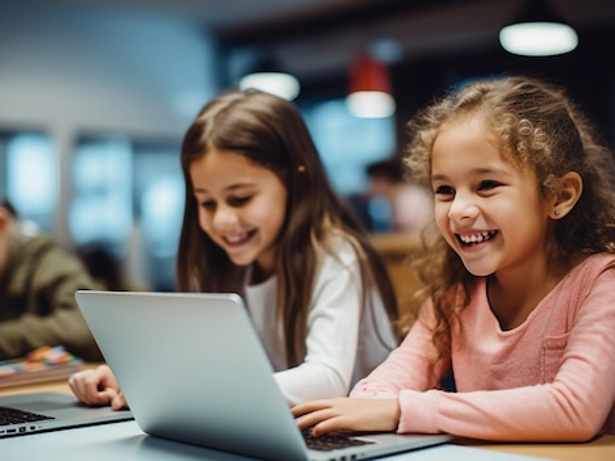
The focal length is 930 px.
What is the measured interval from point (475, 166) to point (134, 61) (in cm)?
576

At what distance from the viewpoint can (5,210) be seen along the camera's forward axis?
90.7 inches

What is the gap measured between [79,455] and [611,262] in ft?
2.24

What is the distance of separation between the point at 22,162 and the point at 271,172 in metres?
4.72

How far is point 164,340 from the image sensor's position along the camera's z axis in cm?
97

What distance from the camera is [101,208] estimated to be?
640 centimetres

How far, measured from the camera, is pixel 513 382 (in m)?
1.23

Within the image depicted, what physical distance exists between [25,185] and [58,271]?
3.98m

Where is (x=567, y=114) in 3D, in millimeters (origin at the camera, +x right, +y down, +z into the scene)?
(354, -158, 1275)

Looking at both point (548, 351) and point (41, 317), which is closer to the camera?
point (548, 351)

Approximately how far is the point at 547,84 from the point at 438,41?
4.87 meters

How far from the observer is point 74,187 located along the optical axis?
621 centimetres

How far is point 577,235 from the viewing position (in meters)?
1.27

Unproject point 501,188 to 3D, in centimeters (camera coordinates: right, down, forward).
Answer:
(25, -5, 120)

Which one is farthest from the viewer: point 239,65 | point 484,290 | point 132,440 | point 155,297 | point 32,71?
point 239,65

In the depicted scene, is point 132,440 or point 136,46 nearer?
point 132,440

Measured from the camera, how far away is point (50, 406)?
138 cm

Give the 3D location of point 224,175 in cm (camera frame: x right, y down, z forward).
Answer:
(-14, -9, 159)

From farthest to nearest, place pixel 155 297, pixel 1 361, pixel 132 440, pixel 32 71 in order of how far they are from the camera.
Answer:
pixel 32 71, pixel 1 361, pixel 132 440, pixel 155 297

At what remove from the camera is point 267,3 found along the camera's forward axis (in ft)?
20.6

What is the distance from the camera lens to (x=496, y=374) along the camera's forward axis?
125cm

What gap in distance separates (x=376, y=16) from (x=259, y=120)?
482 centimetres
